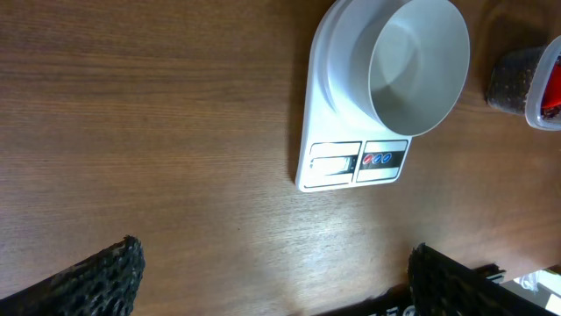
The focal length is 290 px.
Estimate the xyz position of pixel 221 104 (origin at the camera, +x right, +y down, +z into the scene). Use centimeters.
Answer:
(-5.8, -5.1, 27.5)

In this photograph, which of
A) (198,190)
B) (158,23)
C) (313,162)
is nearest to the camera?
(158,23)

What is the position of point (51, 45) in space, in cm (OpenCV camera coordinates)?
(-17.2, -8.5, 21.1)

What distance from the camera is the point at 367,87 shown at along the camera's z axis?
0.241 m

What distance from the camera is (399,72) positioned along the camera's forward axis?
0.977ft

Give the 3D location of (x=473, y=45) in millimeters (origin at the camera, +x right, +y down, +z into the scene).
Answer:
(263, -154, 385)

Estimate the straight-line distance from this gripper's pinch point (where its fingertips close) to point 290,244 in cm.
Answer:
27.6

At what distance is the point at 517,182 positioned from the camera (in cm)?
53.7

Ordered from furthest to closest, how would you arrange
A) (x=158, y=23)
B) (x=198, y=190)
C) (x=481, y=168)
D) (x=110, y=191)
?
(x=481, y=168), (x=198, y=190), (x=110, y=191), (x=158, y=23)

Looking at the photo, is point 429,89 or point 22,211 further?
point 429,89

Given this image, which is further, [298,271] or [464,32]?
[298,271]

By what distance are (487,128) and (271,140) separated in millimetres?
372

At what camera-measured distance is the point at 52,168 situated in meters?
0.234

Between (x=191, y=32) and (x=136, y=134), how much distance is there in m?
0.102

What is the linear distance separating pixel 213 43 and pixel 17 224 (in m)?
0.226

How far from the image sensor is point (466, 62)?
27.1cm

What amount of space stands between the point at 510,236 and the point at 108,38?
76.3 centimetres

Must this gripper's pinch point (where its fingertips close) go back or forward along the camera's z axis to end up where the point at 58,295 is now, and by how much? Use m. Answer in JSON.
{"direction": "back", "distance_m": 0.032}

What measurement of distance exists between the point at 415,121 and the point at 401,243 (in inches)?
9.61

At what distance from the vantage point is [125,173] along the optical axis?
0.847 feet

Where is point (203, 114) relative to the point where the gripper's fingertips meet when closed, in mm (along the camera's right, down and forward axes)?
(-72, -75, 175)

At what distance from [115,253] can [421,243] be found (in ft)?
1.613

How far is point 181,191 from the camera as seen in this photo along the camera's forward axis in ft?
0.934

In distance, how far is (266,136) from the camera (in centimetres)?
30.3

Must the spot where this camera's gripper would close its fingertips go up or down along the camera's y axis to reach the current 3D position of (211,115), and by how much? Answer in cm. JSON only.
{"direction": "up", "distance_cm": 7.5}

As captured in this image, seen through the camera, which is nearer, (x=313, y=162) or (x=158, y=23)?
(x=158, y=23)

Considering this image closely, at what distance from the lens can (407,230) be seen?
44.6cm
